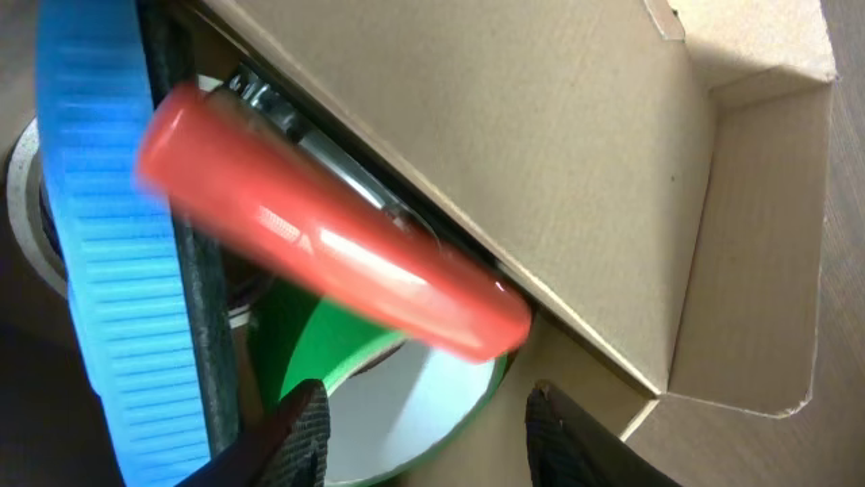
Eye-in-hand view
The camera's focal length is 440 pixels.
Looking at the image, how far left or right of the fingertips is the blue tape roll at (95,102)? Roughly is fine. 0.06 m to the left, roughly.
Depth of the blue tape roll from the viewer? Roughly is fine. It's roughly 0.08 m from the lens.
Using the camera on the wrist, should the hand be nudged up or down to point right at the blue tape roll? It's up.
